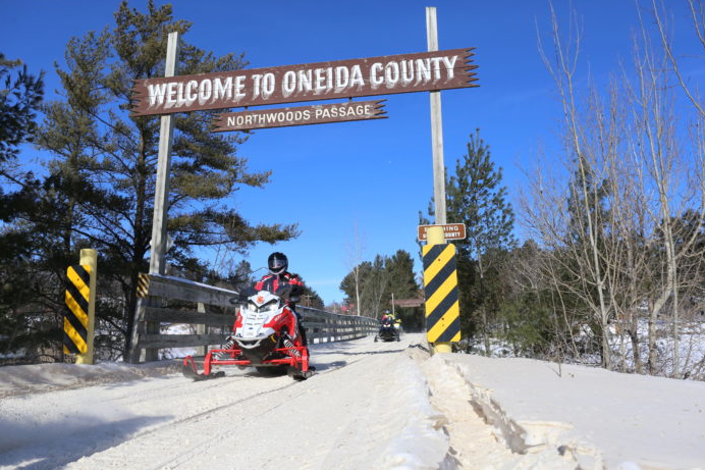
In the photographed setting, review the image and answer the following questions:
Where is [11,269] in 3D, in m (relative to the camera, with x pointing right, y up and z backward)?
(-6.42, -0.65, -9.04)

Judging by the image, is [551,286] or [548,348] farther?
[548,348]

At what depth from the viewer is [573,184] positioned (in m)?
7.52

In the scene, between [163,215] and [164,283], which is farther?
[163,215]

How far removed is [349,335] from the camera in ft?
80.7

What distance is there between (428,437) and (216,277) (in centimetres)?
1409

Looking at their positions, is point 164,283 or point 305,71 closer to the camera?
point 164,283

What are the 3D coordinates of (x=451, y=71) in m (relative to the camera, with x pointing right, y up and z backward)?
(1.81, 2.97, -8.96)

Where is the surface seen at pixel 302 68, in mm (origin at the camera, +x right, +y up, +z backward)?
(-984, 3229, -9501)

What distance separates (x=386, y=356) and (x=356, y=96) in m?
4.95

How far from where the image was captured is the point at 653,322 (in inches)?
266

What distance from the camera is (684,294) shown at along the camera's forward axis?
22.1 ft

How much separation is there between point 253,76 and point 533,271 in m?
6.71

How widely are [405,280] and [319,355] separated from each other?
56875 mm

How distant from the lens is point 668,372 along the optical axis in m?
6.73

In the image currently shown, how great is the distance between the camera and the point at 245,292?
21.6ft

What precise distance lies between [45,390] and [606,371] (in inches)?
207

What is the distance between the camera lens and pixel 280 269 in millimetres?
7373

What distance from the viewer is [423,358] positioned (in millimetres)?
7639

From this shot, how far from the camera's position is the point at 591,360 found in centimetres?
888

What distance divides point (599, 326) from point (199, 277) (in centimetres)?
1125

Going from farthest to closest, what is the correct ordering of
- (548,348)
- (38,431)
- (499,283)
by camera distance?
(499,283) → (548,348) → (38,431)

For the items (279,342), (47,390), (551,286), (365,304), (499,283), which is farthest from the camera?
(365,304)
